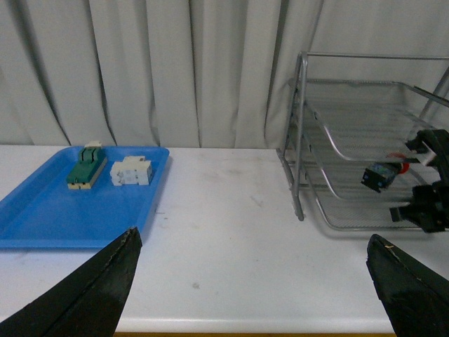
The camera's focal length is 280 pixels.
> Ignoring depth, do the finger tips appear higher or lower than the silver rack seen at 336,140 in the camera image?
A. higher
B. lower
B. lower
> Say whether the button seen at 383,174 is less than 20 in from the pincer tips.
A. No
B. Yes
B. Yes
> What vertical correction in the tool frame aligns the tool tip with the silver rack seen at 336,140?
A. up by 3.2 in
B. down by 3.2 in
B. down by 3.2 in
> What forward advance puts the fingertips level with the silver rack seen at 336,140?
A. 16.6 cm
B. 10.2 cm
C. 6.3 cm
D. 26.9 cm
D. 26.9 cm
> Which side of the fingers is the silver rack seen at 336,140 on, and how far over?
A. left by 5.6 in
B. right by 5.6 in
B. right by 5.6 in
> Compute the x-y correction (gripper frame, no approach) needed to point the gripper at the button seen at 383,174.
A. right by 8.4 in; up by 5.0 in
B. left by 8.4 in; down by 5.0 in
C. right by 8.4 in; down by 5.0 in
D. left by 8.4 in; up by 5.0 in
C. right by 8.4 in; down by 5.0 in
